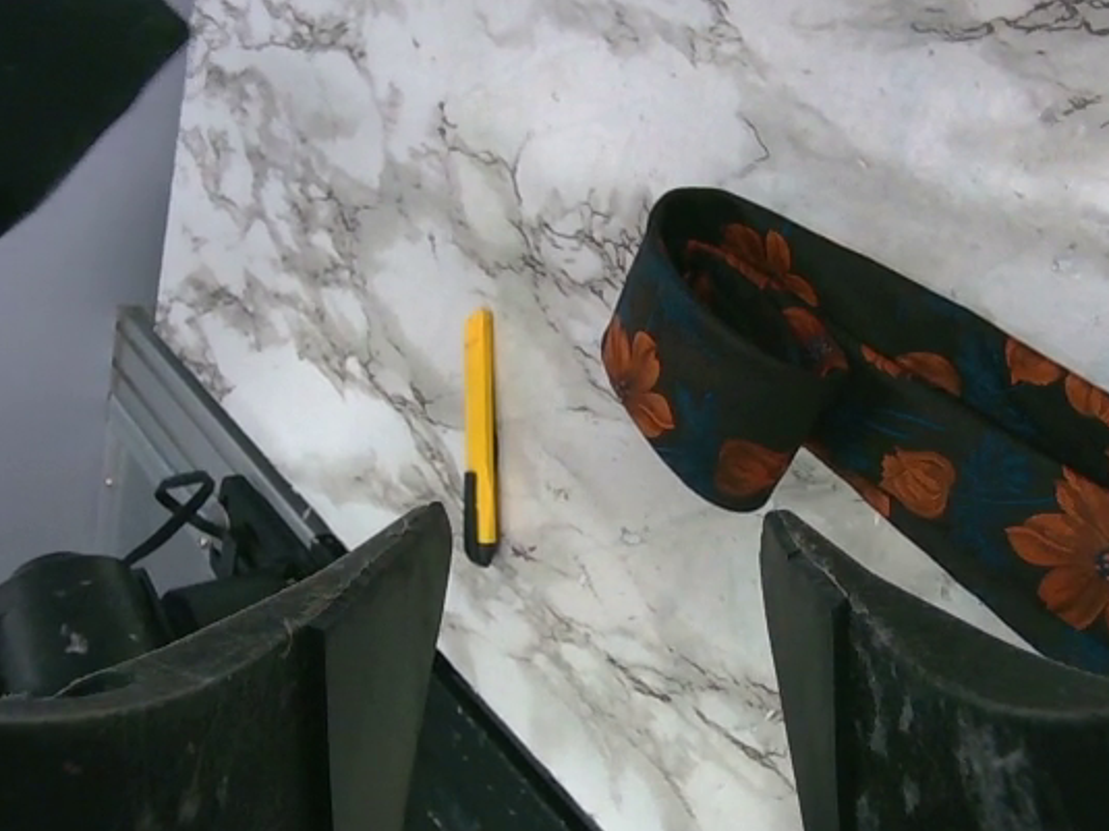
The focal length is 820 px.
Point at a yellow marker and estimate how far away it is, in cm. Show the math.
Location: (481, 388)
Endpoints: (481, 309), (481, 564)
Apparent size = 564 - 309 = 255 px
Actual size ≈ 10.2 cm
Distance = focal length · actual size / apparent size = 820 · 10.2 / 255 = 32.8 cm
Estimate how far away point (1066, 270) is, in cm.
19.2
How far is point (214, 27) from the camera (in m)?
0.45
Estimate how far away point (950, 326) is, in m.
0.21
